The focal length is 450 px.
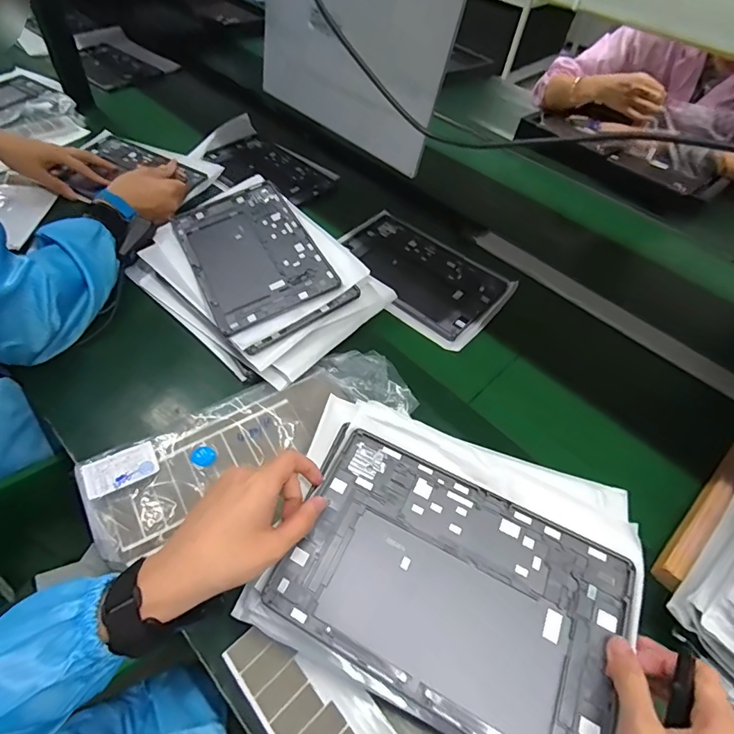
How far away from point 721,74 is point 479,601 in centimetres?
121.1

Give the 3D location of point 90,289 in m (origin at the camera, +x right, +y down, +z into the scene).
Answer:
(-0.359, -0.100, 0.562)

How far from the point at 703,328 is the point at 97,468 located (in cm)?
144.5

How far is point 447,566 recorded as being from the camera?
384 mm

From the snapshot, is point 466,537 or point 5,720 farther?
point 466,537

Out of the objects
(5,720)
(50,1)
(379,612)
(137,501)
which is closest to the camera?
(5,720)

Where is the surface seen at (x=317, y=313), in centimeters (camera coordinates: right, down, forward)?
(-6.5, -6.9, 57.4)

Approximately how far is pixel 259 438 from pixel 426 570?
0.237 metres

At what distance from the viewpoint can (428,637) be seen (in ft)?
1.183

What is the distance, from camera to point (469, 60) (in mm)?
1300

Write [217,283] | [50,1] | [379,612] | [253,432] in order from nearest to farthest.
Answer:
[379,612] → [253,432] → [217,283] → [50,1]

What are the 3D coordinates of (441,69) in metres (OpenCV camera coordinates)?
(0.106, -0.432, 0.646)

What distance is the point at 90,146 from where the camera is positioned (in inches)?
32.36

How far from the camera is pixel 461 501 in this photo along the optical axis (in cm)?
41.2

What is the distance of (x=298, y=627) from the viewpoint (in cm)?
34.9

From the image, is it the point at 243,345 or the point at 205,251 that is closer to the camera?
the point at 243,345

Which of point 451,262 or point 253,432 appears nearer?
point 253,432

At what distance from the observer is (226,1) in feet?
4.349

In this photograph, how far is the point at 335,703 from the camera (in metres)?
0.398

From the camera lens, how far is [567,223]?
3.950 feet

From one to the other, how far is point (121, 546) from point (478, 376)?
459 mm

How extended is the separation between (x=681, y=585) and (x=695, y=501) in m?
0.137

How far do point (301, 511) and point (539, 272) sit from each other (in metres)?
0.628
